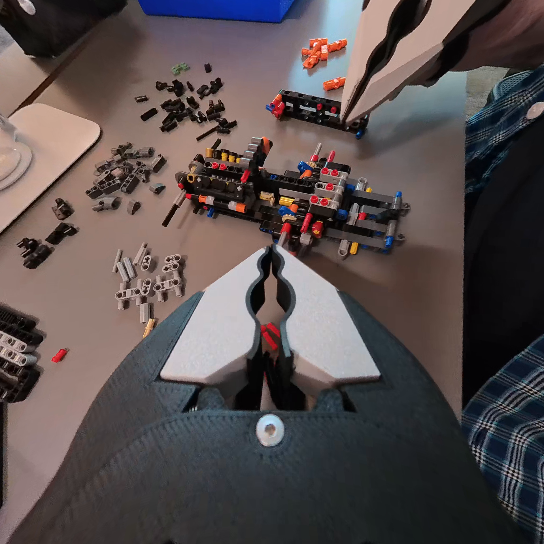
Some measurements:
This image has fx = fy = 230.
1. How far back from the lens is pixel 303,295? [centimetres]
9.3 cm
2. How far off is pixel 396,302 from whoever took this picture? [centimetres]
17.8 cm
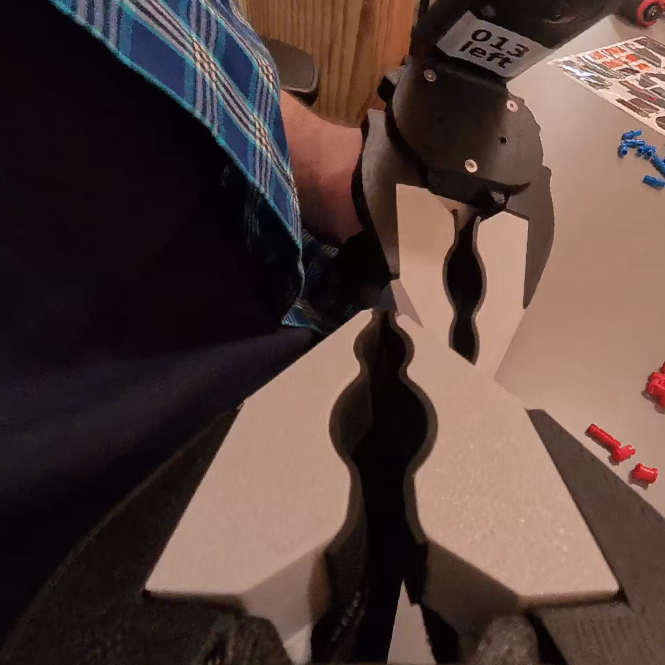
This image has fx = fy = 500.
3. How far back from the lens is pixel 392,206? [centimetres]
19.3 cm
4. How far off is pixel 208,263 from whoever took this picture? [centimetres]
18.0 cm
